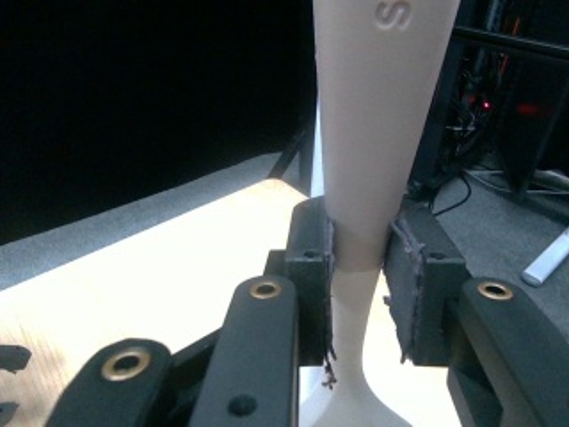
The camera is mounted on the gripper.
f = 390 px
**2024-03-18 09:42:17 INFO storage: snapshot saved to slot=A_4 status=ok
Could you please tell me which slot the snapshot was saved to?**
A_4

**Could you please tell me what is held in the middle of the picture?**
It is a pale, smooth plastic-looking item with a long handle that widens towards the bottom.

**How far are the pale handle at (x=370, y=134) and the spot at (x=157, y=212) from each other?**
roughly 153.6 cm

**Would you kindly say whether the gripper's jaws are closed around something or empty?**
The jaws are closed around a pale object.

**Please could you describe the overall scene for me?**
A dark robotic gripper is holding a pale object with a long handle above a brightly lit, light wooden surface. Behind it are a grey floor, a large black area, and some dark equipment with cables and a small red light on the right.

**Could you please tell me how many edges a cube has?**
Twelve edges

